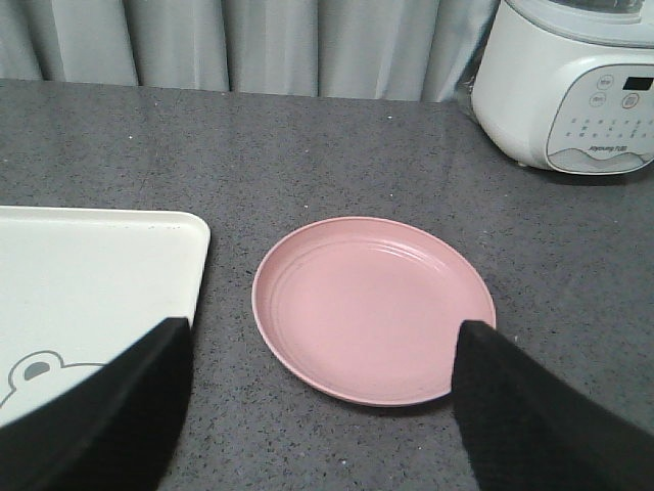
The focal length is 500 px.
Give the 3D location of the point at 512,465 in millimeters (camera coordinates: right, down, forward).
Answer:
(33, 42, 91)

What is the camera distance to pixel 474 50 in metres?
0.701

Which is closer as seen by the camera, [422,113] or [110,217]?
[110,217]

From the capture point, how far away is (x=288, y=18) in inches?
26.48

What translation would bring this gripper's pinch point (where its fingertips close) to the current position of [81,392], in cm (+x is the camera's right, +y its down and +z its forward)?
(-4.0, -0.4, -3.7)

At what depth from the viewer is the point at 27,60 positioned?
701 mm

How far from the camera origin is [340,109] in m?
0.721

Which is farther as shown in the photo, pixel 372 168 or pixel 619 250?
pixel 372 168

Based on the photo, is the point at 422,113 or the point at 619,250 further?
the point at 422,113

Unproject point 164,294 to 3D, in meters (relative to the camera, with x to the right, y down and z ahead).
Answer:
(-0.135, 0.054, 0.426)

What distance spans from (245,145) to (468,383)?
1.803 ft

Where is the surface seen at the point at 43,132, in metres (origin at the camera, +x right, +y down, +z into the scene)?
(-0.339, -0.117, 0.616)

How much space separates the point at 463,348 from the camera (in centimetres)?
11.5

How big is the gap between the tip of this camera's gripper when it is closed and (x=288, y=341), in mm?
282

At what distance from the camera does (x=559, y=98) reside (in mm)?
534

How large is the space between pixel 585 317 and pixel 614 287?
0.059 m

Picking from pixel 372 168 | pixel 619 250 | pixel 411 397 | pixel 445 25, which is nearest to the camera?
pixel 411 397

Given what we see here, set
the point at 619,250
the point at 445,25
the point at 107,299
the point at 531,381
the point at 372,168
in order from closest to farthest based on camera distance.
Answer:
the point at 531,381, the point at 107,299, the point at 619,250, the point at 372,168, the point at 445,25

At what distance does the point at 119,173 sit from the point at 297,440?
36.4cm

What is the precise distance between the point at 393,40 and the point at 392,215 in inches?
11.42

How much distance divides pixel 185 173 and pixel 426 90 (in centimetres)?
38.5

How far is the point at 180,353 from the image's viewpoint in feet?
0.357

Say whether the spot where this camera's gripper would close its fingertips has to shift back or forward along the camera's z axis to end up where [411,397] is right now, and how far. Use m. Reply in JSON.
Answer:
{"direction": "forward", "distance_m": 0.237}

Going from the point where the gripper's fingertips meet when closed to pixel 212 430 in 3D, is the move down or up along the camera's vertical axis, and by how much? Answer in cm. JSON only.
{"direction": "down", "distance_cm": 10.6}

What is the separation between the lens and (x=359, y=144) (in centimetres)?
65.0

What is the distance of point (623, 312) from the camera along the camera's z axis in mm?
460

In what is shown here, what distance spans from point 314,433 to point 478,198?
33.8 cm
